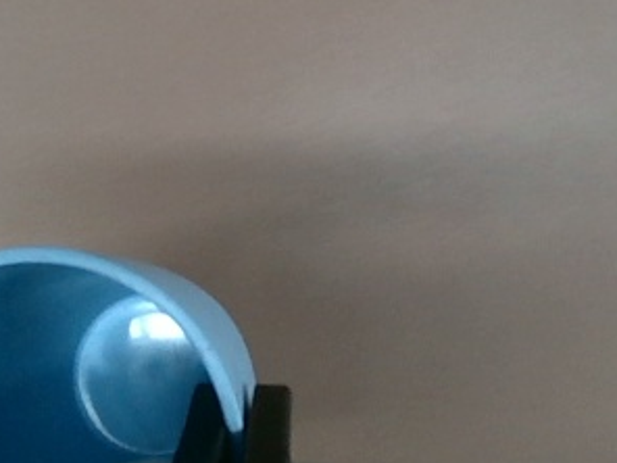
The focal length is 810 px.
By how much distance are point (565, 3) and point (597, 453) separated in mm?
202

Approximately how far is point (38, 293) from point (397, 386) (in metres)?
0.18

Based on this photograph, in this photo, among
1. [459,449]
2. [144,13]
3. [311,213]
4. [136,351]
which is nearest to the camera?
[136,351]

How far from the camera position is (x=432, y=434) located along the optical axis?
34.4cm

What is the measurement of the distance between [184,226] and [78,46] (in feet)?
0.25

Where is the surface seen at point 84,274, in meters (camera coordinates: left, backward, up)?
(0.058, -0.209, -0.011)

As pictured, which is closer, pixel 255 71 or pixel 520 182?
pixel 255 71

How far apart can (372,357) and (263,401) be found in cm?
18.1

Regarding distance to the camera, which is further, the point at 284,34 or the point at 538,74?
the point at 538,74

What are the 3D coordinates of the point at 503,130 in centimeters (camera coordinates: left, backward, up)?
(-8.4, -34.8, 4.4)

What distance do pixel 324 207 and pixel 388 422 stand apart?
0.301 ft

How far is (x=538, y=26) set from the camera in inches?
13.85

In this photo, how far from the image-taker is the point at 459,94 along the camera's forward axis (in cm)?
34.1

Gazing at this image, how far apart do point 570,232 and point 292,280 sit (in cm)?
13.1

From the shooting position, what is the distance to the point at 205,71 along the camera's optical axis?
304 mm

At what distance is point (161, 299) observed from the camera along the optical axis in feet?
0.47

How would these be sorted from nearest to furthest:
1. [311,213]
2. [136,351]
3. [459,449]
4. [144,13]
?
[136,351], [144,13], [311,213], [459,449]

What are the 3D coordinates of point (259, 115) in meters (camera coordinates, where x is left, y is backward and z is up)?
(0.019, -0.312, 0.045)

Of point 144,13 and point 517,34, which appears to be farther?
point 517,34

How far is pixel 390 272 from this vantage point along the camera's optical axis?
0.33 meters

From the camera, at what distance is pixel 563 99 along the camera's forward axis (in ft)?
1.18

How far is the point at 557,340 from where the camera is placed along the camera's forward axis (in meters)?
0.36

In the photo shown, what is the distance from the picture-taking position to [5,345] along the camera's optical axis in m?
0.18
